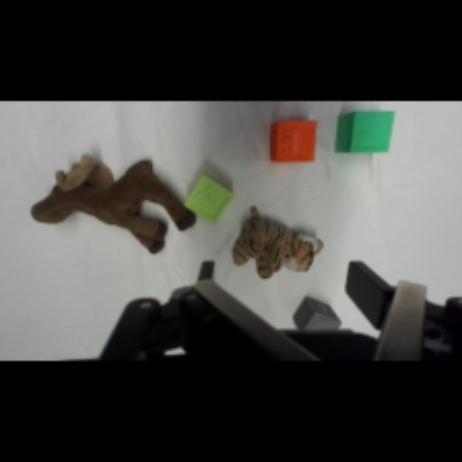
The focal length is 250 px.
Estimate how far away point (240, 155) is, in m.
0.40
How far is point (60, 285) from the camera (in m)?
0.45
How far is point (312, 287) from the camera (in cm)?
47.0
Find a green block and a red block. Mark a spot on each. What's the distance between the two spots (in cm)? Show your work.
Green block: pixel (366, 130), depth ≈ 34.3 cm
Red block: pixel (293, 141), depth ≈ 34.4 cm
Difference in the image plane ≈ 10.0 cm
Depth difference = 34.4 − 34.3 = 0.1 cm
Distance = √(difference in the image plane² + depth difference²) = √(10.0² + 0.1²) = 10.0 cm
